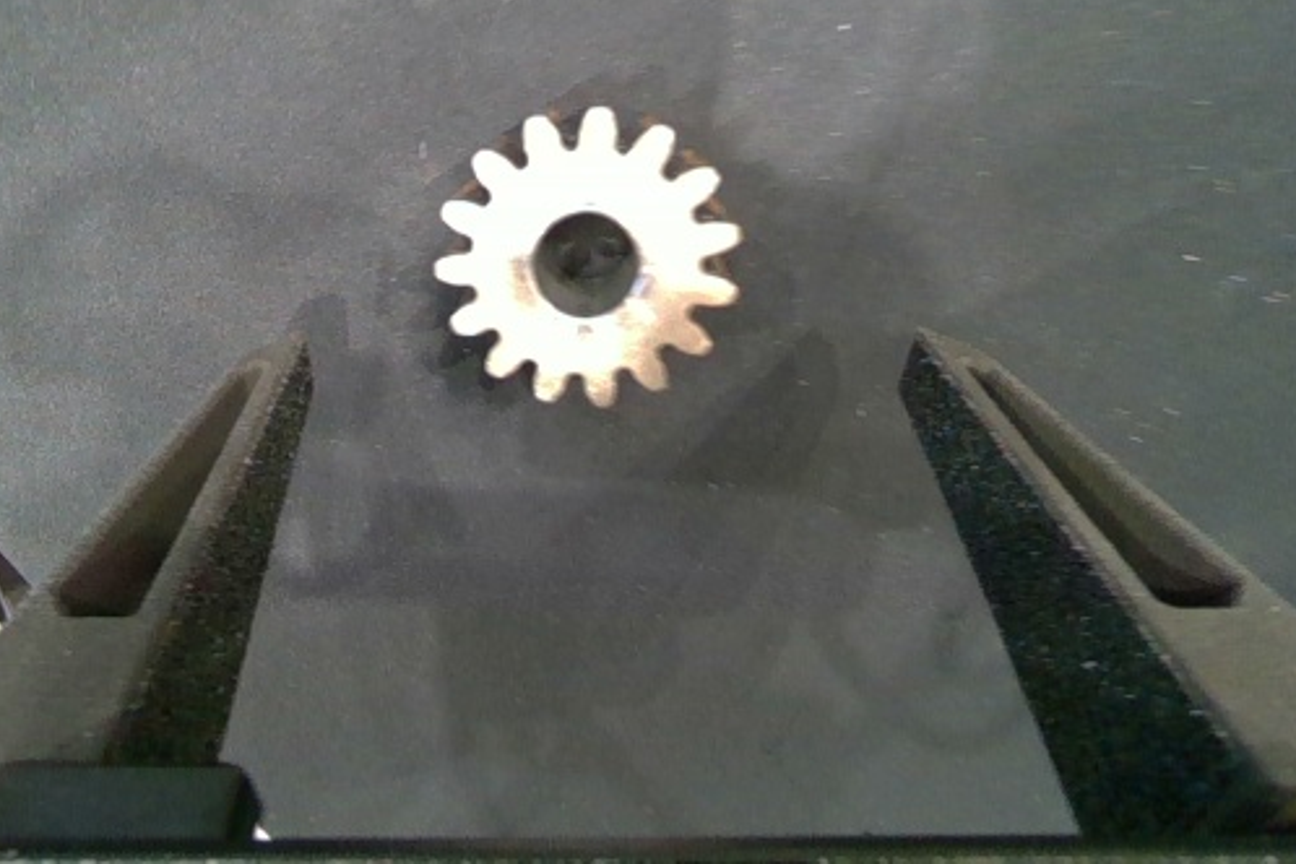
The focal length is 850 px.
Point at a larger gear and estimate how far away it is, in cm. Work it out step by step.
Position in the image: (584, 178)
Edges: (496, 332), (697, 166)
Apparent size = sqrt((697 - 496)**2 + (332 - 166)**2) = 261 px
Actual size ~ 3.6 cm
Distance from the camera = focal length * actual size / apparent size = 850 * 3.6 / 261 = 11.7 cm
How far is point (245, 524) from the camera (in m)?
0.099
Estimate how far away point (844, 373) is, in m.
0.145
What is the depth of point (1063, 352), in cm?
14.1
